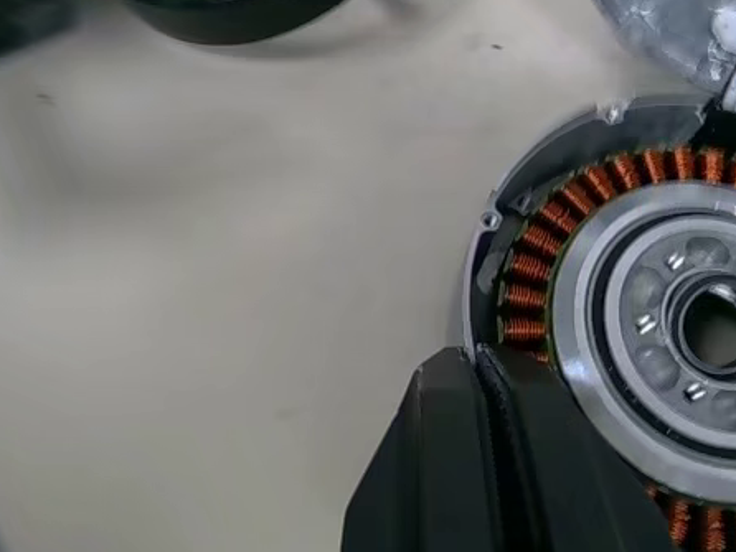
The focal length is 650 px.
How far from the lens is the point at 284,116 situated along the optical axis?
5.87 inches

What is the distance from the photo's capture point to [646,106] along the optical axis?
12.5cm

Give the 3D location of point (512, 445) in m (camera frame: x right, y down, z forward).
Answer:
(0.015, 0.018, 0.068)

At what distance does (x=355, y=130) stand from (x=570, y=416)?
94 millimetres

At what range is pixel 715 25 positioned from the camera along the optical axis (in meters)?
0.111

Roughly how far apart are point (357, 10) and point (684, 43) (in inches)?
3.08

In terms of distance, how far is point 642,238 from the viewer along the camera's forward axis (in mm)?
116

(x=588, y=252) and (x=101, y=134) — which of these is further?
(x=101, y=134)

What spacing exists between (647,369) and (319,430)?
0.060m

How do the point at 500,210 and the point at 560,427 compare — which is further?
the point at 500,210

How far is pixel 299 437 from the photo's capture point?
4.84 inches

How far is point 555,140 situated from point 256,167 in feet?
0.208

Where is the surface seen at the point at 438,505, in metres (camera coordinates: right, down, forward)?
(0.007, 0.021, 0.060)

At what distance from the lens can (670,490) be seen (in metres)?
0.100

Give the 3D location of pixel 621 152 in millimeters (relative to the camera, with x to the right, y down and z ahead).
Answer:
(50, -24, 127)

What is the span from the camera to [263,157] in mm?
145

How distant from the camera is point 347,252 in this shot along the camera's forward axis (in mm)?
137

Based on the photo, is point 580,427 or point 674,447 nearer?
point 580,427

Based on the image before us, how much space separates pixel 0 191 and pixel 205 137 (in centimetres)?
4.5

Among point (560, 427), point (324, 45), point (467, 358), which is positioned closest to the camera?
point (560, 427)

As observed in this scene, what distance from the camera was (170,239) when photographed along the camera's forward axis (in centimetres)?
13.9

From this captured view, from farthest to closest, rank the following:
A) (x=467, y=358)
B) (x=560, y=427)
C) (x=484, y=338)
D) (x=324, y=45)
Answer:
(x=324, y=45), (x=484, y=338), (x=467, y=358), (x=560, y=427)
